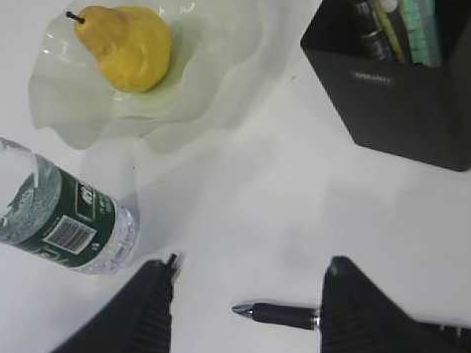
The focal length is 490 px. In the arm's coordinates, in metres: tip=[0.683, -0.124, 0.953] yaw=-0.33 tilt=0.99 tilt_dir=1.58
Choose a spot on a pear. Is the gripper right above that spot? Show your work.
Pear: at (129, 46)
Spot straight below the gripper: (383, 351)
Gap right in the picture ≈ -0.165 m
Gap up in the picture ≈ 0.246 m
Picture right, in the arm's axes = (cos(yaw), sin(yaw)) = (cos(-0.33), sin(-0.33)) = (0.946, -0.324)
Picture up, in the arm's axes = (-sin(yaw), cos(yaw)) = (0.324, 0.946)
Move = gap right × picture right + gap up × picture up = -0.165 × (0.946, -0.324) + 0.246 × (0.324, 0.946) = (-0.076, 0.286) m
Target = tip + move = (0.683, -0.124) + (-0.076, 0.286) = (0.607, 0.162) m
Distance to move = √((-0.076)² + 0.286²) = 0.296 m
Lined up (within 0.02 m)? 0.296 ≥ 0.02, so no
